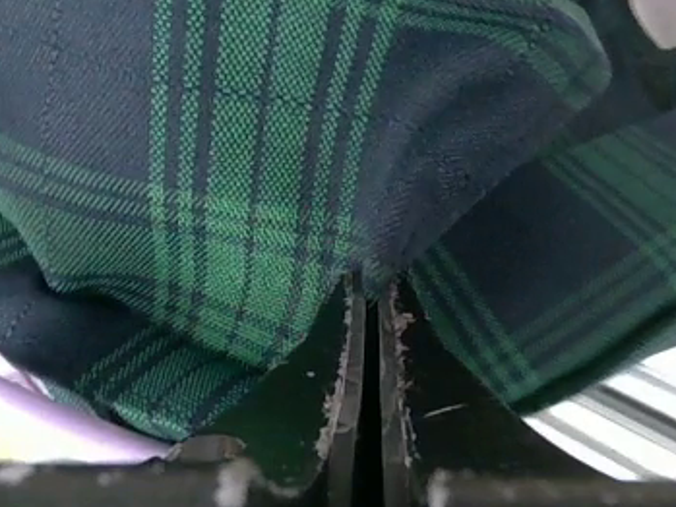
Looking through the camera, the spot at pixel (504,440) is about 7.7cm away.
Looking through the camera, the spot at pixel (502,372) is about 19.8cm away.
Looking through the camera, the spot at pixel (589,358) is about 20.2cm away.
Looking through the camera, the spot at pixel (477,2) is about 16.4cm away.
